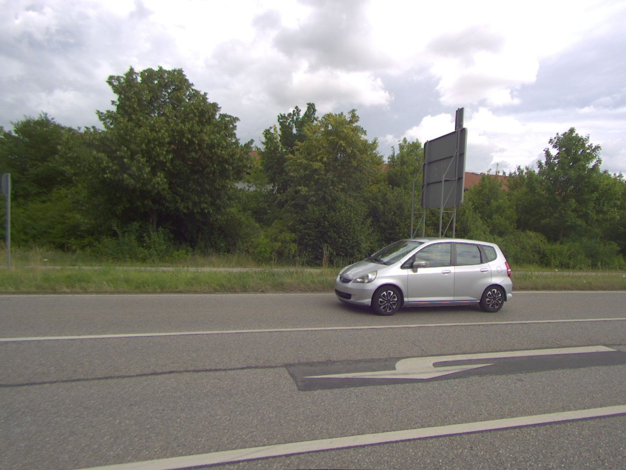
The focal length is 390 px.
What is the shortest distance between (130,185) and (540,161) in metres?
25.1

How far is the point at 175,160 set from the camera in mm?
17478

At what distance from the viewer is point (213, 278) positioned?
32.0 ft

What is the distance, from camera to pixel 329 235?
17.6 meters

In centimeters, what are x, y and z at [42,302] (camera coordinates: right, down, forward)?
(-489, 117, 721)

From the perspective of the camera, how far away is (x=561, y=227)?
2500 centimetres

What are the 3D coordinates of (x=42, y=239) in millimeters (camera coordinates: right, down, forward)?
(-12590, 183, 18593)

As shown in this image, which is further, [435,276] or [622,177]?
[622,177]

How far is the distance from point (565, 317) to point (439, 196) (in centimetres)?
667

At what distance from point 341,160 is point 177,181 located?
305 inches

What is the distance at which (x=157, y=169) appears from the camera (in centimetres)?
1586

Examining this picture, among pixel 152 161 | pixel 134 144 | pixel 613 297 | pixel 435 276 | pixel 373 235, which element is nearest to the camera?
pixel 435 276

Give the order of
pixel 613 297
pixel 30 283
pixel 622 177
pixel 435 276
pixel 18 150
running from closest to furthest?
pixel 435 276 → pixel 30 283 → pixel 613 297 → pixel 18 150 → pixel 622 177

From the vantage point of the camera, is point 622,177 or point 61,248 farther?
point 622,177

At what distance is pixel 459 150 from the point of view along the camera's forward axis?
12.1 metres

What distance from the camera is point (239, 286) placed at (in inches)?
377

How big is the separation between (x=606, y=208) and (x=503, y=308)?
24.0 m

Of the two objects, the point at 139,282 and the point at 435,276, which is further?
the point at 139,282

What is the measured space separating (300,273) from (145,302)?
14.2 ft

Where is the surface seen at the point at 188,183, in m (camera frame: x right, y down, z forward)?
(-5.43, -2.14, 17.19)

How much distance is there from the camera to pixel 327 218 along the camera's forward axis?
17333mm

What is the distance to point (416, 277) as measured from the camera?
7.43 m

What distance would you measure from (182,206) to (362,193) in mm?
9585
